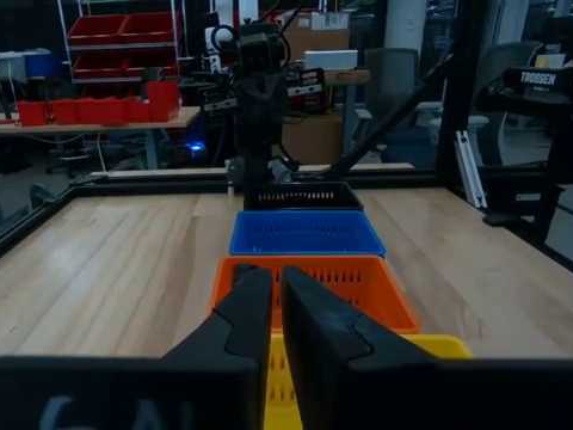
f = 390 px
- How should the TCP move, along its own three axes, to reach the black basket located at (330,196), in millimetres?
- right: 101mm, down: 96mm and forward: 407mm
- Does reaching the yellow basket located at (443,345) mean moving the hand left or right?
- right
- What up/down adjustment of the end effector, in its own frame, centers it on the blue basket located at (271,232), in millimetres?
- down: 125mm
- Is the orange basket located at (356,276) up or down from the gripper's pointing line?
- down
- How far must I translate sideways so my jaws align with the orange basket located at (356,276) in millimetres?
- right: 93mm
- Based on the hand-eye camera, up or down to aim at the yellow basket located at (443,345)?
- down
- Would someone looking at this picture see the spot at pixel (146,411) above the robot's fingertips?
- no
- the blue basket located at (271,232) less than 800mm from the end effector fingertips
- yes
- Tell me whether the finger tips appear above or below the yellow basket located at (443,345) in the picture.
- above
